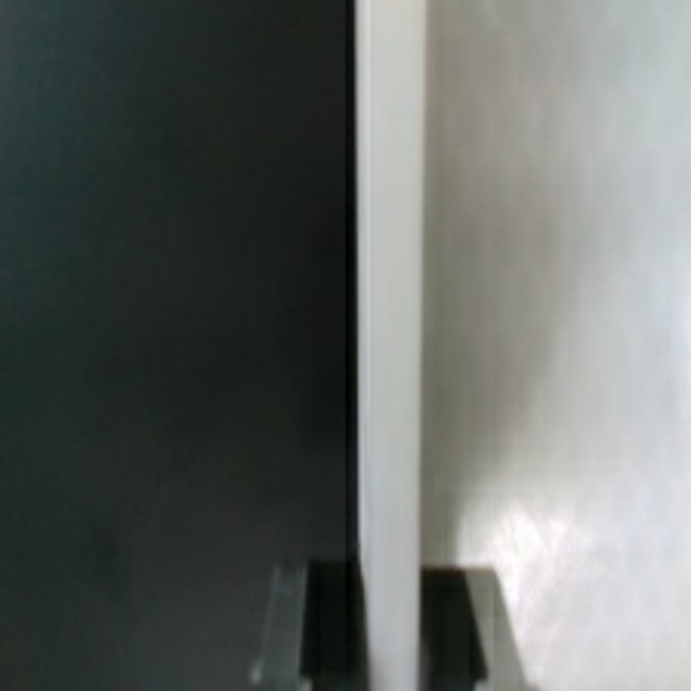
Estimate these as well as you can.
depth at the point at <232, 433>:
97 mm
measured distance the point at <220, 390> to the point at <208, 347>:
5 mm
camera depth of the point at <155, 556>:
101 mm
